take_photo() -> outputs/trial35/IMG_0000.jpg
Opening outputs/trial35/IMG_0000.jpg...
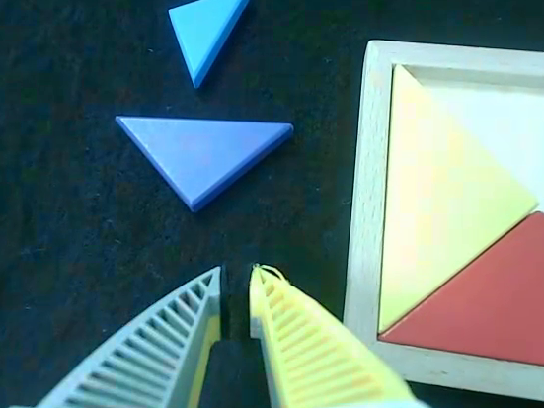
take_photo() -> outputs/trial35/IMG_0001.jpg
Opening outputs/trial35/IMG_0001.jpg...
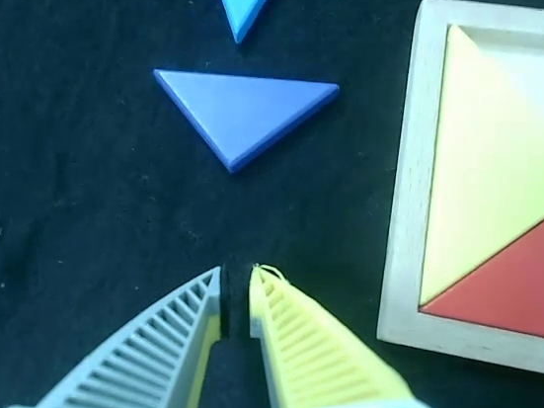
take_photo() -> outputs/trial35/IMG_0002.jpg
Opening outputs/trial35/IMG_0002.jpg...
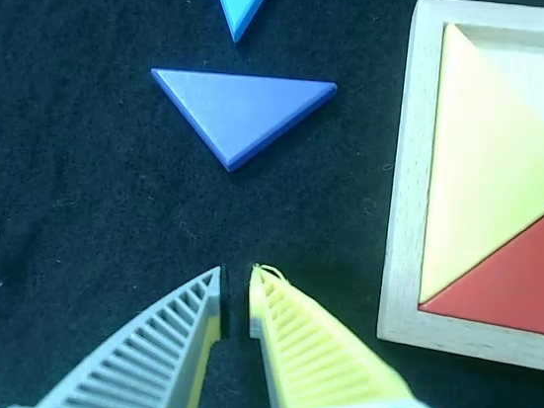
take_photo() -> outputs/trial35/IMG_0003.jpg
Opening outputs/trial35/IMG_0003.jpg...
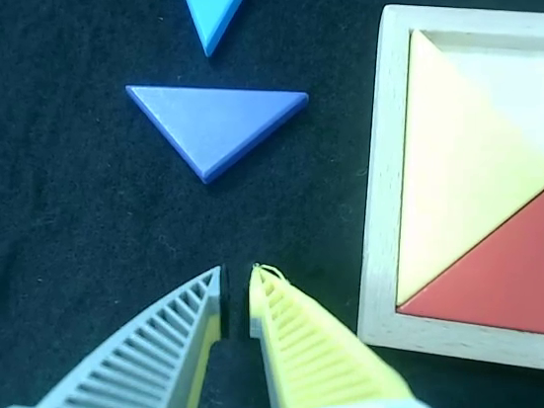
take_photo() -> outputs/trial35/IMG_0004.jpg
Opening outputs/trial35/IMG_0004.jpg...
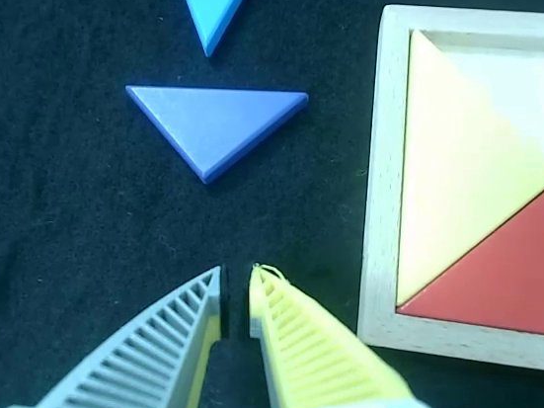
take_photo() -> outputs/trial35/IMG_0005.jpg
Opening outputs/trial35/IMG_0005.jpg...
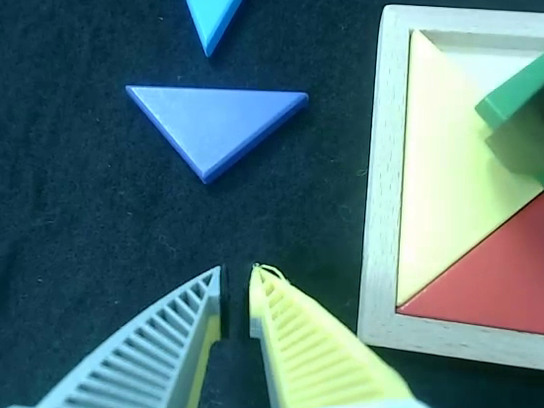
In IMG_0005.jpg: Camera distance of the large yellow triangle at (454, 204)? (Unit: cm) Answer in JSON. {"value_cm": 14.9}
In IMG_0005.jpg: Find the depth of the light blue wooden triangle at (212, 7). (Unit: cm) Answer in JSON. {"value_cm": 16.8}
